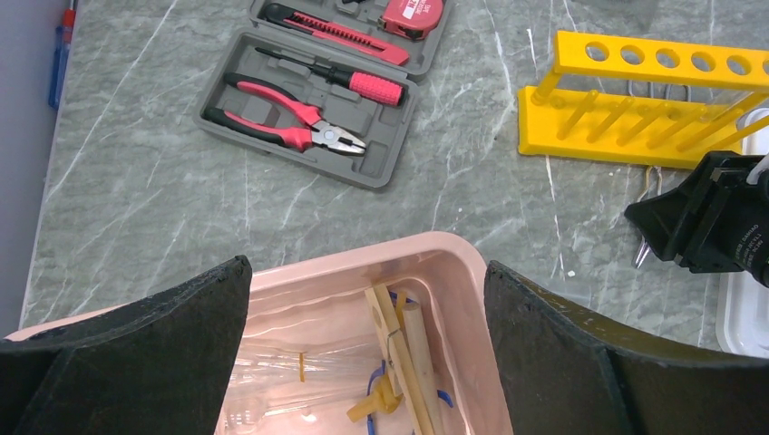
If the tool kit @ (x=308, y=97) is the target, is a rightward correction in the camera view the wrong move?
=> yes
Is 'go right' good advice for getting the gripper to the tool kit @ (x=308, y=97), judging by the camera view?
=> no
